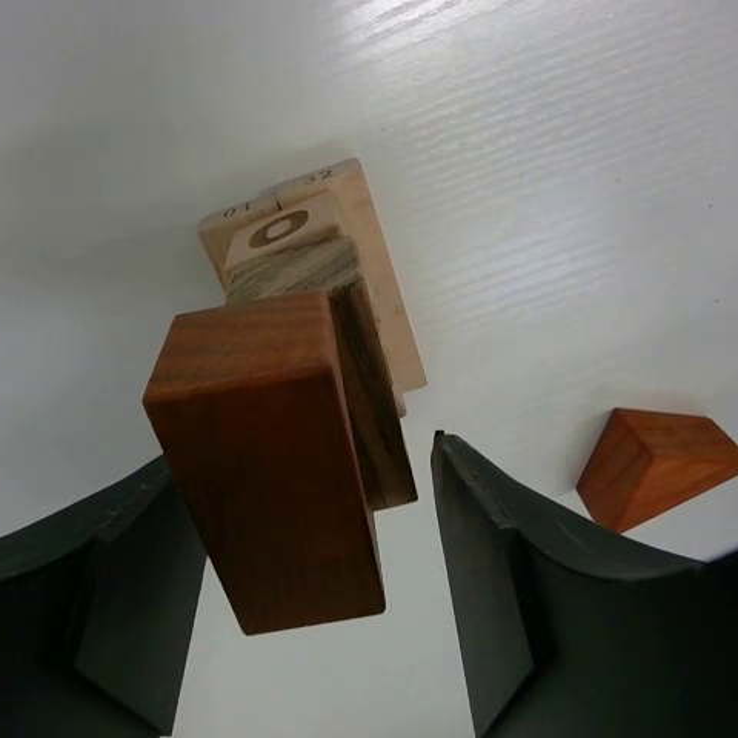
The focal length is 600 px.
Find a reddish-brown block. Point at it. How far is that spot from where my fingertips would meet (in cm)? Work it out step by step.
Where the fingertips would meet: pixel (322, 444), depth ≈ 14.9 cm
Reddish-brown block: pixel (654, 460), depth ≈ 20.5 cm
Forward = object depth − fingertip depth = 20.5 − 14.9 = 5.6 cm
Right of the fingertips ≈ 11.1 cm
Down from the fingertips ≈ 1.3 cm
Total distance = √(forward² + right² + down²) = √(5.6² + 11.1² + 1.3²) = 12.5 cm
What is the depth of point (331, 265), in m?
0.125
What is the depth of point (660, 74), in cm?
16.7
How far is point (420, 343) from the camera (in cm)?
20.6
